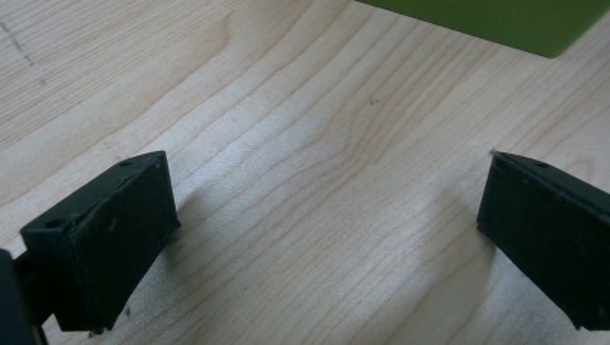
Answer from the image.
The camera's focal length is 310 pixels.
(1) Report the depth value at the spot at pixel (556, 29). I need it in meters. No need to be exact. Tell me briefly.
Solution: Estimated at 0.11 m.
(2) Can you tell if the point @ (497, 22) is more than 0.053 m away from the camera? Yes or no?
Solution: yes
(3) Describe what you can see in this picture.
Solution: Two dark gripper fingers reach in from the left and right sides, with nothing held between them. Below them is a pale surface with a wavy wood grain. Part of a green object with a straight edge shows at the top right.
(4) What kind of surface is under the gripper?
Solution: It is a light surface with a wood-grain pattern, like a table or worktop.
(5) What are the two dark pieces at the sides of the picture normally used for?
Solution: They are gripper fingers, used for grasping and holding things.
